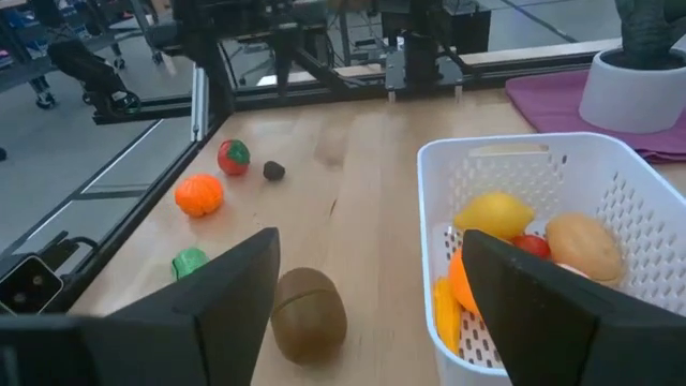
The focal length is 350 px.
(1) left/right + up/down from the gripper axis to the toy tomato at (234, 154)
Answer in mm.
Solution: 146 mm left, 56 mm down
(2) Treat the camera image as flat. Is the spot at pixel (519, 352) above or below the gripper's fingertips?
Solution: below
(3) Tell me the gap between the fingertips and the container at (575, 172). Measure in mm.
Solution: 253 mm
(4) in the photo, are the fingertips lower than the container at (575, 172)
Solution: yes
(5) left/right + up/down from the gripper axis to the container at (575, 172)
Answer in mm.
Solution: 180 mm right, 29 mm down
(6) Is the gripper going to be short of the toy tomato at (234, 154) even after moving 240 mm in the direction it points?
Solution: yes
